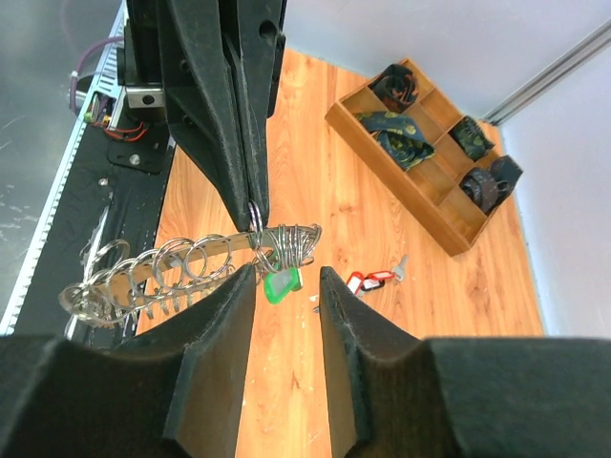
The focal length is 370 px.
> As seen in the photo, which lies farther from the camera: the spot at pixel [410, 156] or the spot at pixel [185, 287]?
the spot at pixel [410, 156]
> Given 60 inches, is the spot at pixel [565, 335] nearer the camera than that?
yep
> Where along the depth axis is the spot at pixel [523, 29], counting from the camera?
28.7 inches
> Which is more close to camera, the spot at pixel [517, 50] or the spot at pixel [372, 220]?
the spot at pixel [372, 220]
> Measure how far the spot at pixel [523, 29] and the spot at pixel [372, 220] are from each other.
19.9 inches
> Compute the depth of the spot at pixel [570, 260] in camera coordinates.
27.8 inches
